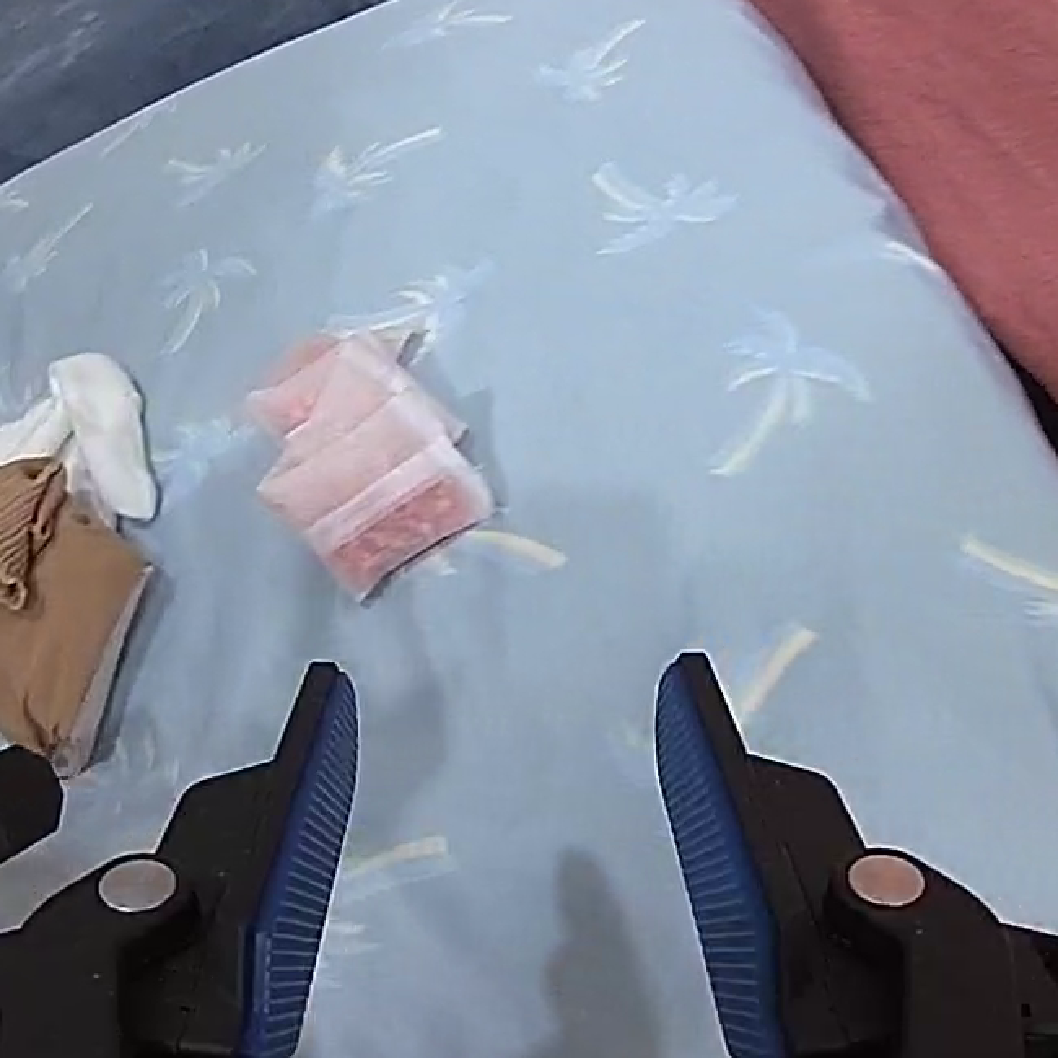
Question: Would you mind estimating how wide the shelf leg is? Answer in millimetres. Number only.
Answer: Not in view.

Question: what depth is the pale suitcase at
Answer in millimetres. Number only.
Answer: Can't see any pale suitcase.

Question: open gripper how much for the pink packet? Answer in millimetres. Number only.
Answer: 50

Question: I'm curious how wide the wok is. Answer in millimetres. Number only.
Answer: Wok not visible.

